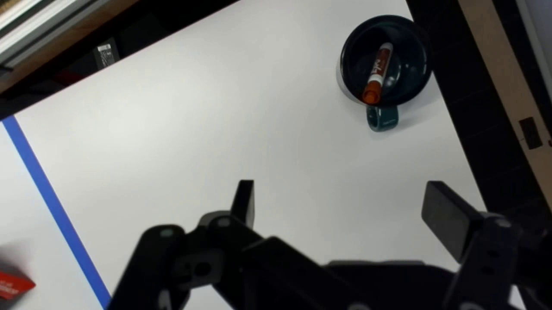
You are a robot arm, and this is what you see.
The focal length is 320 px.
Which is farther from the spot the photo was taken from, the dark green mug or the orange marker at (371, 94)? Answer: The dark green mug.
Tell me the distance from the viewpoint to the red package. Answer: 0.522 meters.
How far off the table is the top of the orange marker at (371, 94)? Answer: 0.112 meters.
